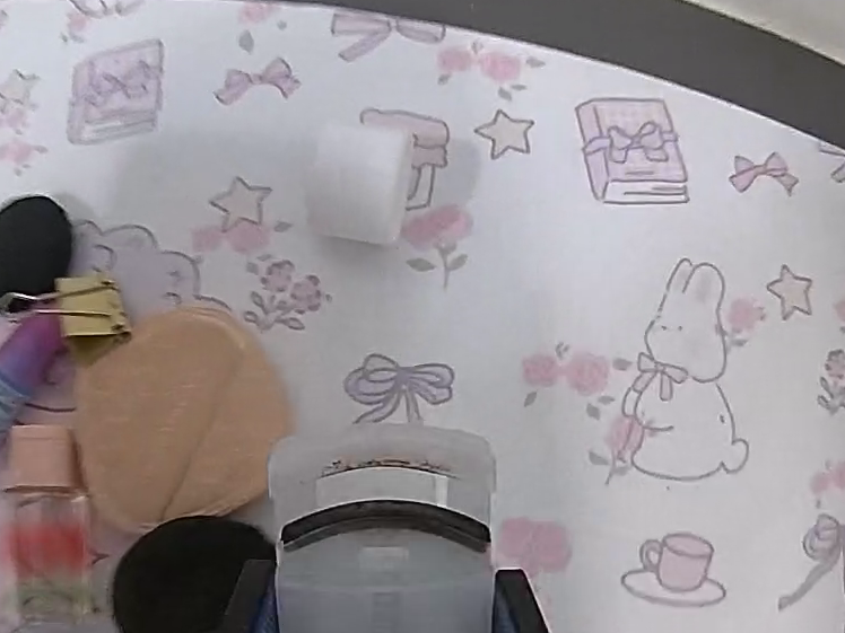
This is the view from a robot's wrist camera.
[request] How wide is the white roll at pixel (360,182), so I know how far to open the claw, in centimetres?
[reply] ~3.0 cm
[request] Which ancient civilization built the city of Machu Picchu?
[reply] Machu Picchu was built by the Inca civilization.
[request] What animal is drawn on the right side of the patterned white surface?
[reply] A rabbit
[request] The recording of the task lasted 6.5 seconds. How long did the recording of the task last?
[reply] 6.5 seconds
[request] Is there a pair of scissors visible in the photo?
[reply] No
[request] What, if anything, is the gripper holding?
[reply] The gripper does not appear to be holding anything.
